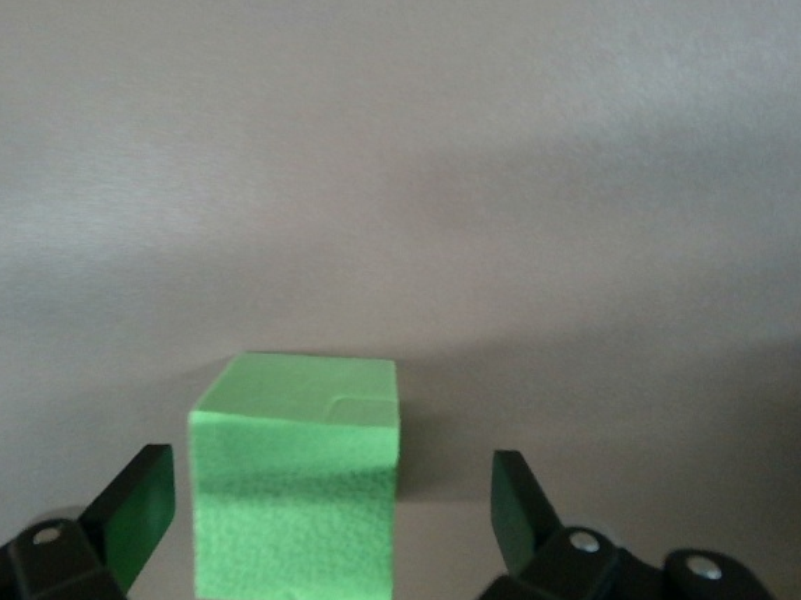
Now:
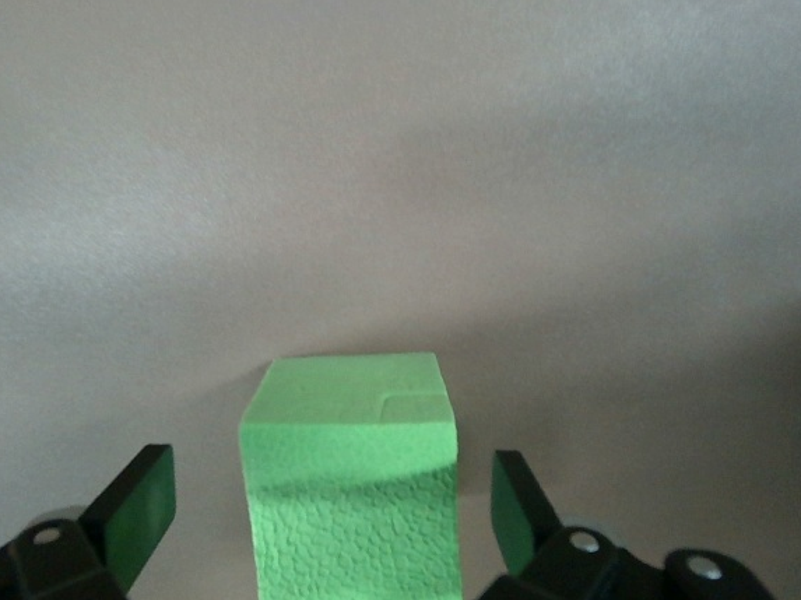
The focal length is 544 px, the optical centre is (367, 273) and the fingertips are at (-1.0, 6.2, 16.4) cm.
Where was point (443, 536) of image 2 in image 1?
[378, 537]
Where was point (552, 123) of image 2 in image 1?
[528, 156]
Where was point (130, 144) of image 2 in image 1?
[119, 137]
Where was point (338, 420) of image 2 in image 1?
[287, 416]
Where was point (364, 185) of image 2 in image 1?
[342, 198]
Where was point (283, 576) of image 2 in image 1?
[220, 563]
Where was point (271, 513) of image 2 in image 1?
[214, 501]
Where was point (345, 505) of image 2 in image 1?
[287, 499]
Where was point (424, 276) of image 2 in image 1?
[391, 289]
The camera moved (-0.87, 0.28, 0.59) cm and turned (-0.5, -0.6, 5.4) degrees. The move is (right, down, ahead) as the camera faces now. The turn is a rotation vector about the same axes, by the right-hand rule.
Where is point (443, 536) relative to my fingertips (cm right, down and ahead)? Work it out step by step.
In image 1: (378, 537)
Lens distortion: small
Without the rotation = (378, 537) rotated by (0.5, 0.6, -5.4) degrees = (408, 529)
Disparity in x = 408 - 443 = -35 px
Pixels from centre = 408 - 367 = 41 px
Depth = (focal length * move right - pixels from centre * move ahead) / disparity = (544 * (-0.87) - 41 * 0.59) / (-35) = (-473.28 - 24.19) / (-35) = -497.47 / (-35) = 14.2 cm
Right of the camera = (x - centre x) * depth / focal length = (443 - 367) * 14.2 / 544 = 2.0 cm
Down from the camera = (y - centre y) * depth / focal length = (536 - 273) * 14.2 / 544 = 6.9 cm
From the fingertips = (right, down, depth) - fingertips = (2.0, 6.9, 14.2) - (-1.0, 6.2, 16.4) = (3.0, 0.7, -2.2) cm
Would closing now pinch that exact spot? maybe
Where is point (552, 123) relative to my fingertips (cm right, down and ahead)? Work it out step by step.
In image 1: (528, 156)
Lens distortion: small
Without the rotation = (528, 156) rotated by (0.5, 0.6, -5.4) degrees = (523, 136)
Disparity in x = 523 - 552 = -29 px
Pixels from centre = 523 - 367 = 156 px
Depth = (focal length * move right - pixels from centre * move ahead) / disparity = (544 * (-0.87) - 156 * 0.59) / (-29) = (-473.28 - 92.04) / (-29) = -565.32 / (-29) = 19.5 cm
Right of the camera = (x - centre x) * depth / focal length = (552 - 367) * 19.5 / 544 = 6.6 cm
Down from the camera = (y - centre y) * depth / focal length = (123 - 273) * 19.5 / 544 = -5.4 cm
From the fingertips = (right, down, depth) - fingertips = (6.6, -5.4, 19.5) - (-1.0, 6.2, 16.4) = (7.6, -11.6, 3.1) cm
Would closing now pinch that exact spot? no
